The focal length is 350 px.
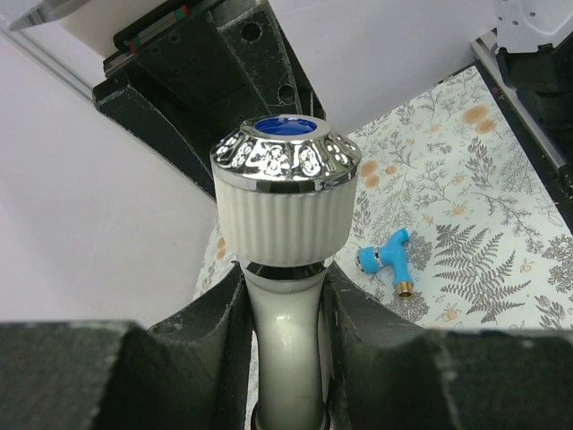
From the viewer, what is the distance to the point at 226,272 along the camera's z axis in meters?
0.785

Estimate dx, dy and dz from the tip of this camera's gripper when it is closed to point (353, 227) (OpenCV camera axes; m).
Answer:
(0.109, 0.000, 0.466)

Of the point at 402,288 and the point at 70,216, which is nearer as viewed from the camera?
the point at 402,288

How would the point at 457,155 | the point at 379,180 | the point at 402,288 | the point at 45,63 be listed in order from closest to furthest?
the point at 402,288 → the point at 457,155 → the point at 379,180 → the point at 45,63

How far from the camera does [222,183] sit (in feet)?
0.287

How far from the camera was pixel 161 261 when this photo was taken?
800 mm

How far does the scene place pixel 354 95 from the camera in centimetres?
78.2

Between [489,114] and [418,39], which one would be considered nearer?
[489,114]

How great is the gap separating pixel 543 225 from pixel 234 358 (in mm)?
451

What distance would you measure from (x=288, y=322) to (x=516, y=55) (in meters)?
0.450

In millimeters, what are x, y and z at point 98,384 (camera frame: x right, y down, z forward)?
(-18, 16, 32)

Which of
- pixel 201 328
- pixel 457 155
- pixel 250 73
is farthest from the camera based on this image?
pixel 457 155

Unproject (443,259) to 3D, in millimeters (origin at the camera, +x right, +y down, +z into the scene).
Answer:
(205, 59, 472)

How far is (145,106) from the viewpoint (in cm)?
15.4

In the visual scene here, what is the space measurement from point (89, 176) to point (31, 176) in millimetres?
110

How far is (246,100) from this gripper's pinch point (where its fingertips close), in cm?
9.1

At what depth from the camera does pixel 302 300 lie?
10.5 cm

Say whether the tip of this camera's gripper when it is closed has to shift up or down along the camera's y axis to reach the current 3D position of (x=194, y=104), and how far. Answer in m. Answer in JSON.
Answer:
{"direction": "up", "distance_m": 0.076}

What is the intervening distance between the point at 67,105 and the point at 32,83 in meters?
0.069

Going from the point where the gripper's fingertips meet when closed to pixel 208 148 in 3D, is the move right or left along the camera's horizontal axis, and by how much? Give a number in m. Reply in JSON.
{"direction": "left", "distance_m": 0.044}

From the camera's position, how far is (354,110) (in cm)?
80.7

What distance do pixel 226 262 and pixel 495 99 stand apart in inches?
24.37

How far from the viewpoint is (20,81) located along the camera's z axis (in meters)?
0.697

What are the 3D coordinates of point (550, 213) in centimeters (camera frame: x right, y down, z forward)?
(31.1, -0.3, 41.7)

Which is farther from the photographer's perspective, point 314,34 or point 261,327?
point 314,34

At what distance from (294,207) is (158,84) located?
4.50 inches

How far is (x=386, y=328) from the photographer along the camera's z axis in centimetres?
8.0
